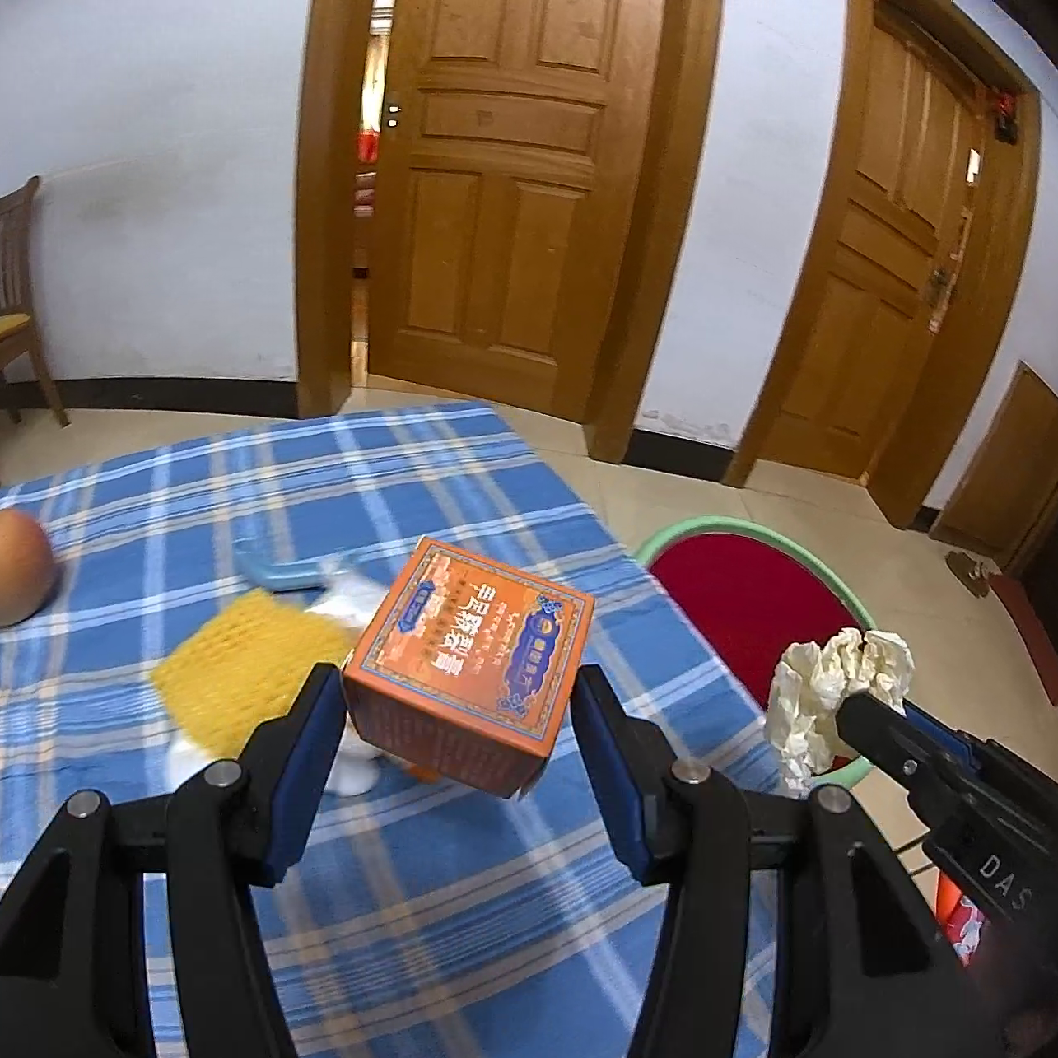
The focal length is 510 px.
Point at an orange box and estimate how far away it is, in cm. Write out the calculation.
Pixel: (462, 670)
Edge pixels: (365, 630), (566, 703)
Apparent span = sqrt((566 - 365)**2 + (703 - 630)**2) = 214 px
Physical span ~ 4.7 cm
Distance = focal length * physical span / apparent span = 510 * 4.7 / 214 = 11.2 cm
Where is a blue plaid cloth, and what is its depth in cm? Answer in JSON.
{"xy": [444, 923], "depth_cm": 15.7}
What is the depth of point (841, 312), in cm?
123.3
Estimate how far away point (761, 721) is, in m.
0.238
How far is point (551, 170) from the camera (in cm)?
113.1
